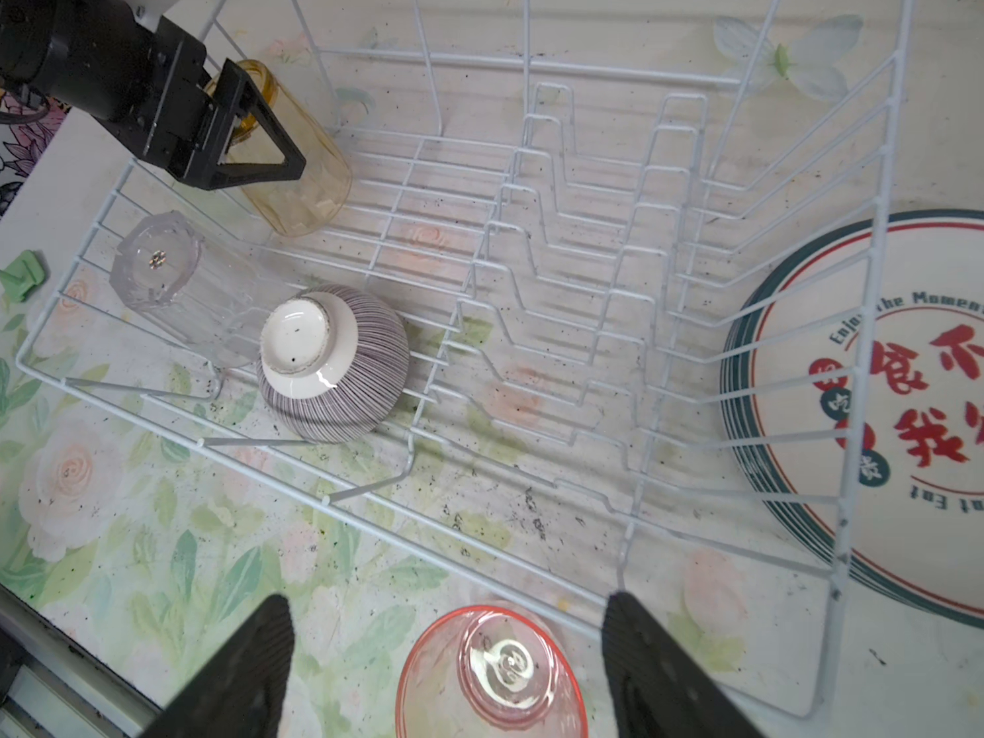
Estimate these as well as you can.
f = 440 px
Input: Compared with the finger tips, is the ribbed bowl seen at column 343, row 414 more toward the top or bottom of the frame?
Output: Top
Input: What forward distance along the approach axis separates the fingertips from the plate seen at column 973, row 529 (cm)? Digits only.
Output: 9.5
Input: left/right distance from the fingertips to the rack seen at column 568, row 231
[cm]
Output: right by 9.9
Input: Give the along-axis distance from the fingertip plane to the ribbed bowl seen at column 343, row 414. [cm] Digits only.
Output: 18.3
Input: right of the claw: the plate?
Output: Yep
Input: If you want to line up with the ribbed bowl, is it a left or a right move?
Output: left
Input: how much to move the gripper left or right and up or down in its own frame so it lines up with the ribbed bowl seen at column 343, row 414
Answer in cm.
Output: left by 6.5, down by 7.0
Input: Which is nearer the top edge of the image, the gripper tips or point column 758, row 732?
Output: The gripper tips
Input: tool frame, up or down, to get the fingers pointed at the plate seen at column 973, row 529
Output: down
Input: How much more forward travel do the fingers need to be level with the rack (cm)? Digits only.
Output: 29.4
